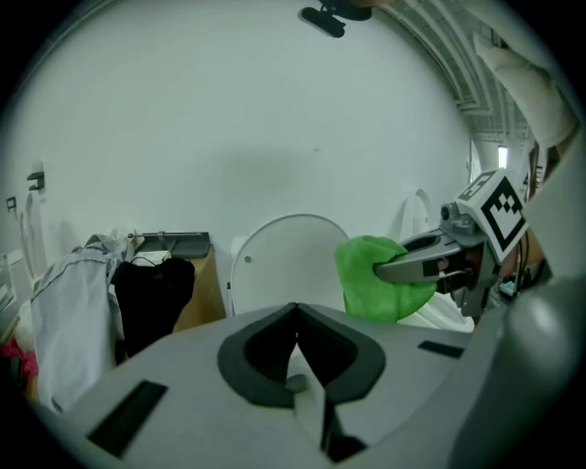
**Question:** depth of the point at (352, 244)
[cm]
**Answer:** The point at (352, 244) lies at roughly 16.9 cm from the camera.

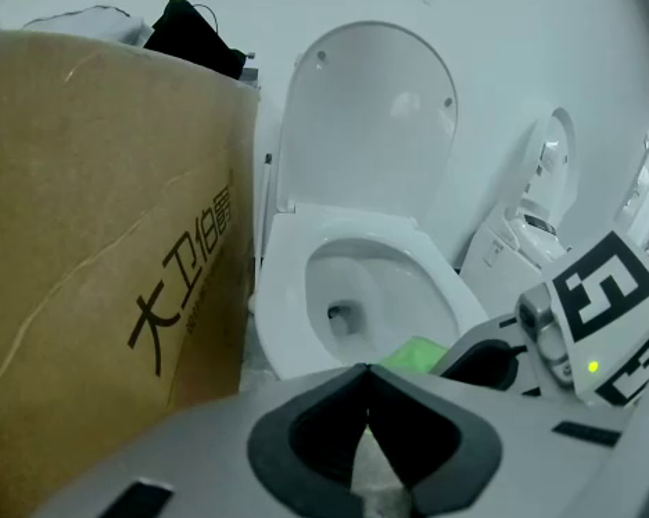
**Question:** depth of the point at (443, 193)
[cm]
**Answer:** The point at (443, 193) lies at roughly 70.3 cm from the camera.

